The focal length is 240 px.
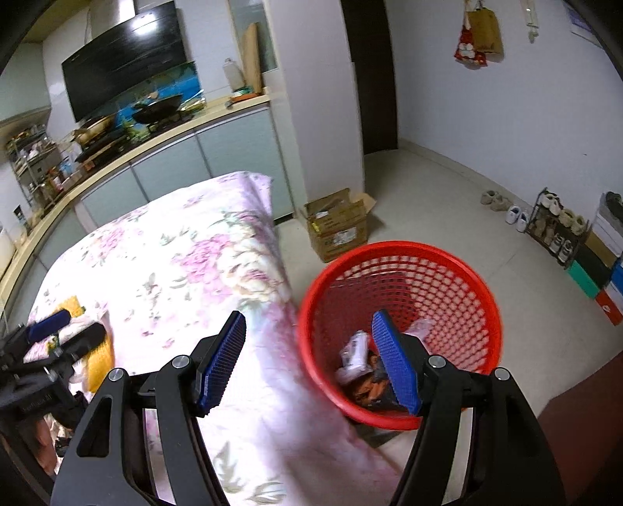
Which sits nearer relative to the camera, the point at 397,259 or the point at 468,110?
the point at 397,259

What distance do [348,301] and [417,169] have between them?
6.075ft

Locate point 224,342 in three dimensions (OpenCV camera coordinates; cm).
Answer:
(-3.4, 3.5, 8.8)

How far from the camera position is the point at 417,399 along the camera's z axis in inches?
2.38

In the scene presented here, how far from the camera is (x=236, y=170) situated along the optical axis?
1133mm

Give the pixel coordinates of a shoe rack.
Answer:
[557,230]

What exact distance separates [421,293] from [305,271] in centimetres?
88.0

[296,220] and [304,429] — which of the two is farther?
[296,220]

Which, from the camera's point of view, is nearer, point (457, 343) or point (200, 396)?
point (200, 396)

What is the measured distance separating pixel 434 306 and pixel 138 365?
36.4 cm

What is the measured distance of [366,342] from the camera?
0.992 feet

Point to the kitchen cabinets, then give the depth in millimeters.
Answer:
(230,155), 1068 millimeters

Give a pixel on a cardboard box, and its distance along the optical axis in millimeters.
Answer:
[338, 225], 1070 millimeters

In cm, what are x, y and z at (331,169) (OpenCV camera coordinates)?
(10.2, -39.8, 105.8)

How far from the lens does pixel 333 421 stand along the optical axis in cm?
15.4

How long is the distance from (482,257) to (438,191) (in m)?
0.657

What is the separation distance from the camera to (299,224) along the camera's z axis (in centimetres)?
142.5

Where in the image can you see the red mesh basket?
(463,295)

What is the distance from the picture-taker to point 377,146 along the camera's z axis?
81.23 inches

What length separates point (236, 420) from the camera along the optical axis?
0.464 ft

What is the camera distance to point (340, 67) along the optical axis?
753 mm
